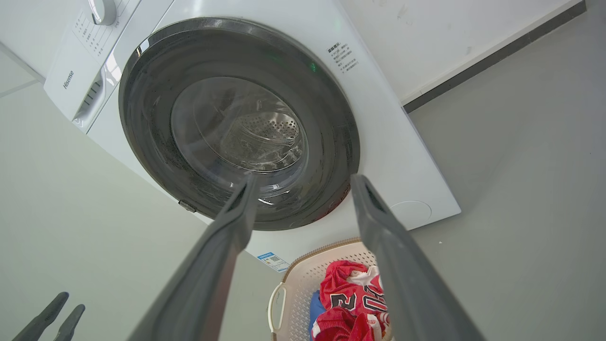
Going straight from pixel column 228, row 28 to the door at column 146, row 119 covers 27 cm.
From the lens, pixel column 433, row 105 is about 95 cm away.
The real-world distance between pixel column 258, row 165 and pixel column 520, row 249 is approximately 59 cm.
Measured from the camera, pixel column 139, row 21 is 38 cm away.
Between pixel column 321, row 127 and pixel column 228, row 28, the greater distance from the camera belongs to pixel column 321, row 127.
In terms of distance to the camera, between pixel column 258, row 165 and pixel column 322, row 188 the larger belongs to pixel column 258, row 165.
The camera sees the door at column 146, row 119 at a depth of 46 cm.
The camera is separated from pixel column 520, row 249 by 45 cm.
